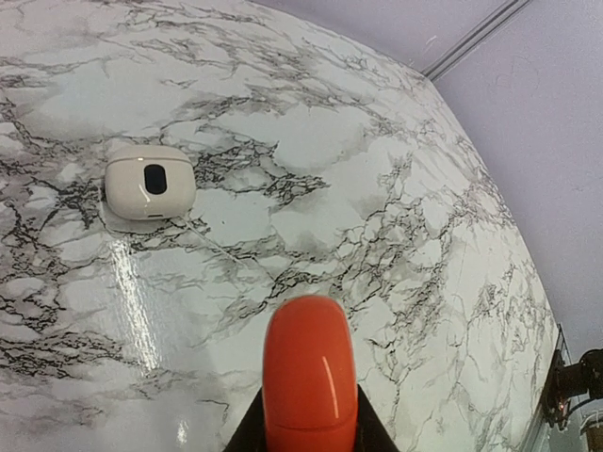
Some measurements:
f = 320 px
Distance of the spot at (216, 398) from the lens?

146 mm

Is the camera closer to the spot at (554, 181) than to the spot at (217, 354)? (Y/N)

N

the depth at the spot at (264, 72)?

299 mm

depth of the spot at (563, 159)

548 mm

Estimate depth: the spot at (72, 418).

100 mm

